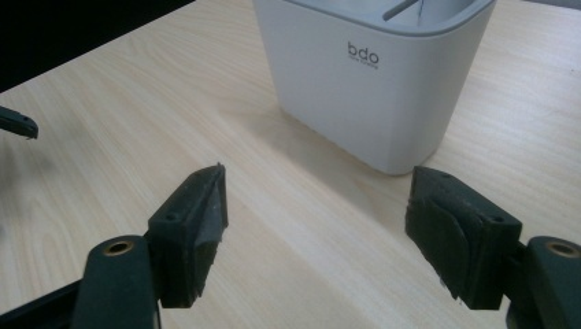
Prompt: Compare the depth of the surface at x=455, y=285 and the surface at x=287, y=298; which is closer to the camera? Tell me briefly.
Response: Closer: the surface at x=455, y=285

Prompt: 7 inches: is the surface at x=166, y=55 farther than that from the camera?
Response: Yes.

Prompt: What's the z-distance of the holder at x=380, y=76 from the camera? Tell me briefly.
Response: 6 inches.

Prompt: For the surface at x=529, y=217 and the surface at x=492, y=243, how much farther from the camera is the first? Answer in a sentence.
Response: The gap is 5 inches.

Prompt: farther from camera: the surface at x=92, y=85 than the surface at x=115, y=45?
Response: No.

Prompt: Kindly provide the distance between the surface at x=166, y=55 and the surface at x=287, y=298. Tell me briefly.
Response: Somewhere around 14 inches.

